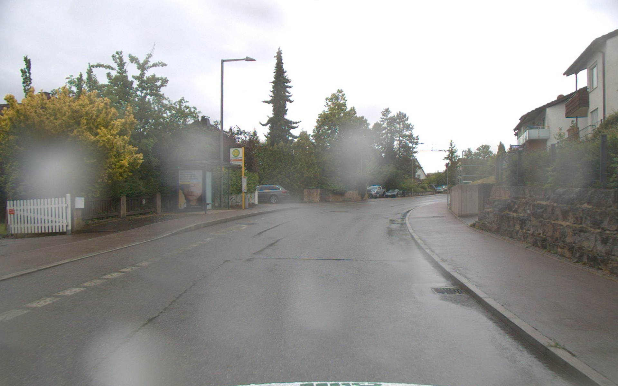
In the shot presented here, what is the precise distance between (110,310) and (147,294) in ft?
3.26

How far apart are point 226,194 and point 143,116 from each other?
33.9 ft

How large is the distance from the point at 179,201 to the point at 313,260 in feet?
47.5

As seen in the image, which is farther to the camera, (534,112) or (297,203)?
(534,112)

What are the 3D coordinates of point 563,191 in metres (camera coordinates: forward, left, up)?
(11.49, -5.51, -0.04)

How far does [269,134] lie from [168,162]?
100ft

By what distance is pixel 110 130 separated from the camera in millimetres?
16779

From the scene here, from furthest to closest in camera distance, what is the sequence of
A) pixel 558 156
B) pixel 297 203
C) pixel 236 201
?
pixel 297 203, pixel 236 201, pixel 558 156

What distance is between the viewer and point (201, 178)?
78.6 feet

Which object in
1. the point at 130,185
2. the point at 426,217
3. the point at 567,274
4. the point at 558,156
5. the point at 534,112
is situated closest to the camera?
the point at 567,274

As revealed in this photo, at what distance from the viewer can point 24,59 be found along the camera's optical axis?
56.8 feet

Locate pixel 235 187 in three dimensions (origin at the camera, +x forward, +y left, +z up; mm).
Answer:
(31728, 4827, 174)

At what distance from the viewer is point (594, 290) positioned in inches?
291

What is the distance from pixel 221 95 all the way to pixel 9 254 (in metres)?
20.0

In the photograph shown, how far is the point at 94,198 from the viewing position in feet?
57.4

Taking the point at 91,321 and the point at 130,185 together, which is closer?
the point at 91,321

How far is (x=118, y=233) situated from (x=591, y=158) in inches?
495

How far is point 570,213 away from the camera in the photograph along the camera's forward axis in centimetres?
1085

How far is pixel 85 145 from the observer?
16.0 meters

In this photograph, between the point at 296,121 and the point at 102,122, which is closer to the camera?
the point at 102,122

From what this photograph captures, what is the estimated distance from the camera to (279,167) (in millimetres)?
48863

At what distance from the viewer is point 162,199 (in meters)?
23.4

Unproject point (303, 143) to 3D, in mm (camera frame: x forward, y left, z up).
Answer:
(47901, 946, 4040)
